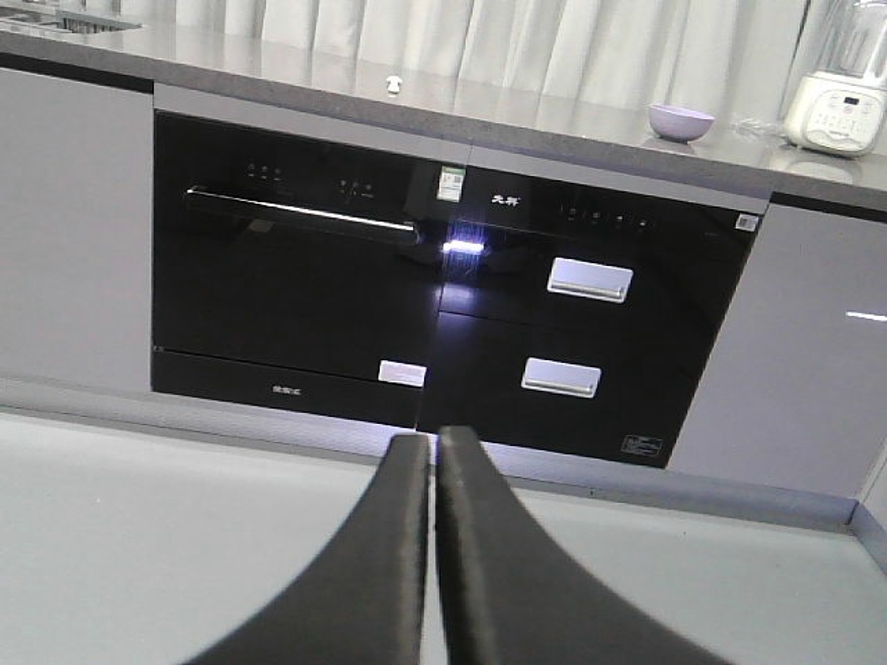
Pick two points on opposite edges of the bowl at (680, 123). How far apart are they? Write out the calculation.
Physical size ≈ 11.3 cm
Edge pixels: (648, 119), (707, 128)
Size in the image = sqrt((707 - 648)^2 + (128 - 119)^2) = 60 px
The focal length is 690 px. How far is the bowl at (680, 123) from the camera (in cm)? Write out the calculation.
Depth = focal length * physical size / size in the image = 690 * 11.3 / 60 = 130.0 cm
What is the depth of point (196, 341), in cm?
145.6
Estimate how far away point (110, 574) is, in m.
1.194
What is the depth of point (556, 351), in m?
1.465
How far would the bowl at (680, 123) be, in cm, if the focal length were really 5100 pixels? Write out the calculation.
Depth = focal length * physical size / size in the image = 5100 * 11.3 / 60 = 960.5 cm
